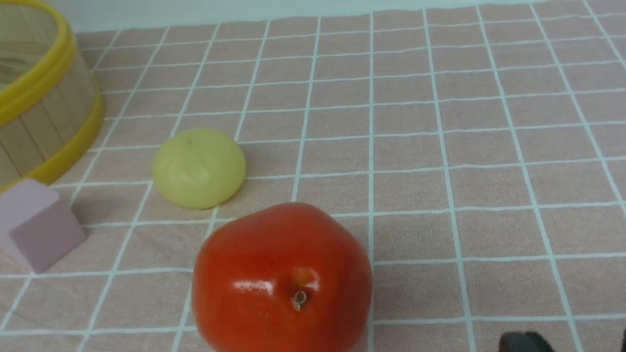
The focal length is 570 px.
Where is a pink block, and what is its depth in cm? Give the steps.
Location: (29, 219)
Opposite edges: (1, 247), (62, 200)
Apparent span = √((62 - 1)² + (247 - 200)²) = 77 px
Actual span ≈ 4.1 cm
Depth = focal length · actual span / apparent span = 570 · 4.1 / 77 = 30.4 cm
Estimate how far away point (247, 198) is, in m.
0.36
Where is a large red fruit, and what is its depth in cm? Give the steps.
Location: (283, 266)
Opposite edges: (199, 329), (365, 254)
Apparent span = √((365 - 199)² + (329 - 254)²) = 182 px
Actual span ≈ 7.7 cm
Depth = focal length · actual span / apparent span = 570 · 7.7 / 182 = 24.1 cm
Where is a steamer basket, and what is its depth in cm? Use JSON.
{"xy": [21, 102], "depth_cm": 35.3}
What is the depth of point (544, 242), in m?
0.32
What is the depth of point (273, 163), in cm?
38.7
